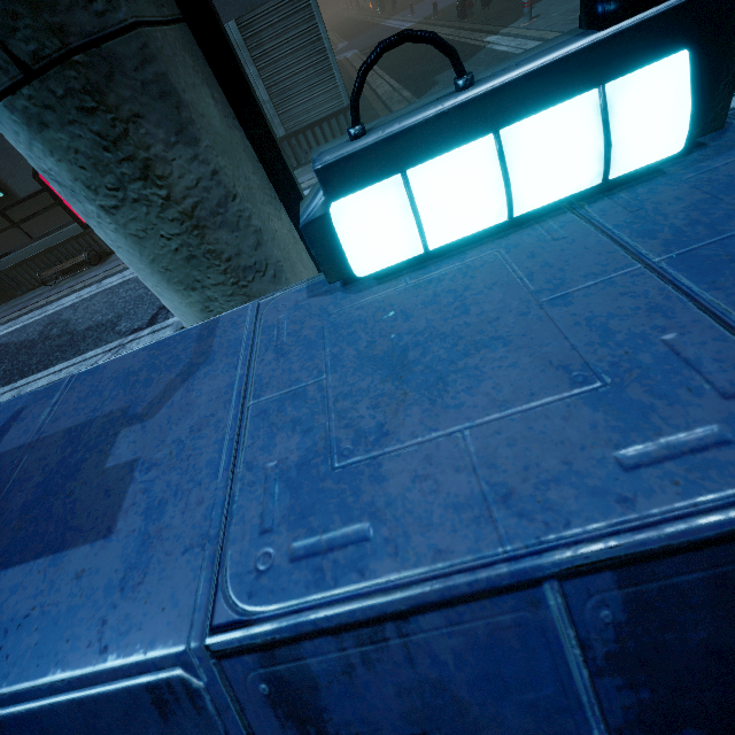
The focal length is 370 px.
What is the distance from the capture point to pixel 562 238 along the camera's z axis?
3.71 ft

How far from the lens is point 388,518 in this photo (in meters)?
0.75

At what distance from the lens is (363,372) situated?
105cm

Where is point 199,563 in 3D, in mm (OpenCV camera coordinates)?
(-382, 444, 833)

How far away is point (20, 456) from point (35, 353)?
8.50 meters

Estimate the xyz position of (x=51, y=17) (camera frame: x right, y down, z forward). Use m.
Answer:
(-1.06, -1.17, 1.23)

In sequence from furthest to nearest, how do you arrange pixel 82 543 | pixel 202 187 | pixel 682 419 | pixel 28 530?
pixel 202 187 → pixel 28 530 → pixel 82 543 → pixel 682 419

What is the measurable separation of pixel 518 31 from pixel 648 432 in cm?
1525

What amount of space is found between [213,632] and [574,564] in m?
0.68

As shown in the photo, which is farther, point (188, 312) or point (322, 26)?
point (322, 26)

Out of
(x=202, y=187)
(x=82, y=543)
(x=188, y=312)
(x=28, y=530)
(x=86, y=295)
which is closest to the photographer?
(x=82, y=543)

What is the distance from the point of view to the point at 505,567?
0.62 metres

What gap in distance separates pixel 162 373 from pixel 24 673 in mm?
900

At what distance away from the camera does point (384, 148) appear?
1.06 meters

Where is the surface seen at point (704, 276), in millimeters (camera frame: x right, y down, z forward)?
(792, -215, 864)

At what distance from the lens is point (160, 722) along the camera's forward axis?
761mm

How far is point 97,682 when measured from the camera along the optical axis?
761 mm

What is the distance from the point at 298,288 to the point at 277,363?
1.36ft

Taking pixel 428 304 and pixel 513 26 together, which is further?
pixel 513 26

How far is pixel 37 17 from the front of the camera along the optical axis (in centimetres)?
123

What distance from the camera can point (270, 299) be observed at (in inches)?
59.8

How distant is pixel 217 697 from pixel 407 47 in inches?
851

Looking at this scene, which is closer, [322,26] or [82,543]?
[82,543]
